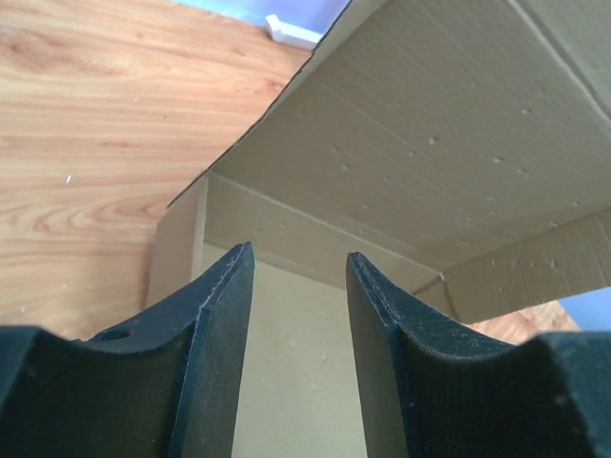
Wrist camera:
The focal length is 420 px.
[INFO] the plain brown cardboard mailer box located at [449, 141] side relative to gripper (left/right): right
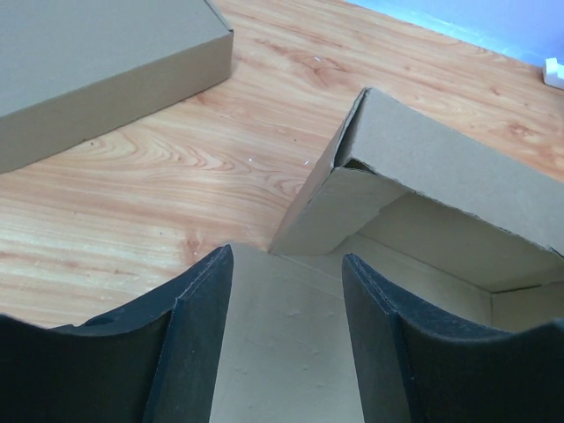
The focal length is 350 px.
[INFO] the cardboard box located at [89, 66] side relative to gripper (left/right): left
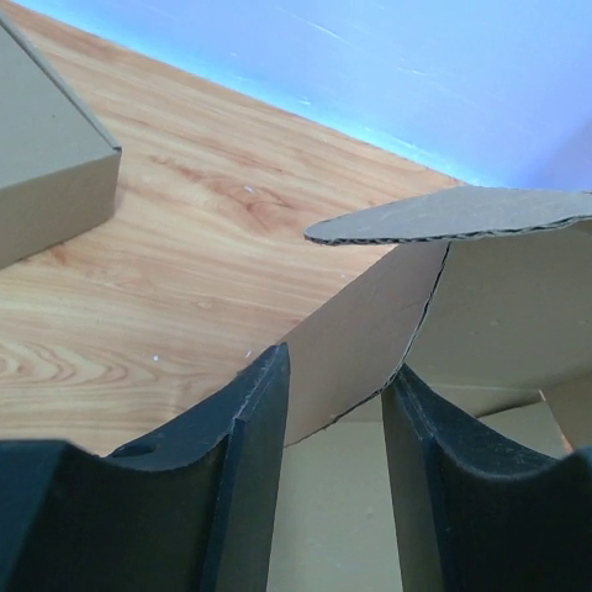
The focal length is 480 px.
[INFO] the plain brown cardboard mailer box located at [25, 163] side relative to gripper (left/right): left
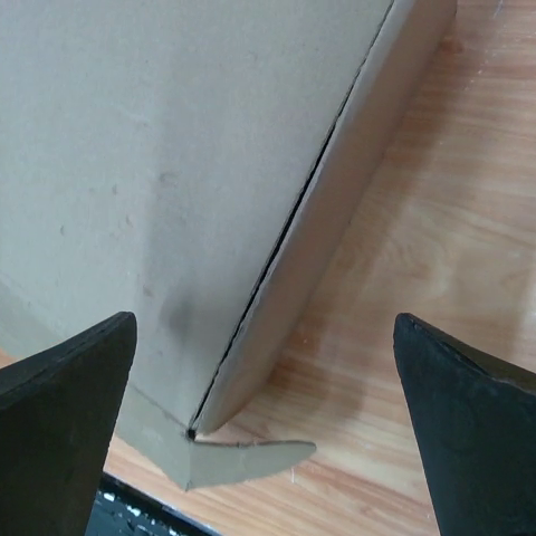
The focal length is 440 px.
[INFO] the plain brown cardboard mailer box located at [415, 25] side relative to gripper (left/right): right
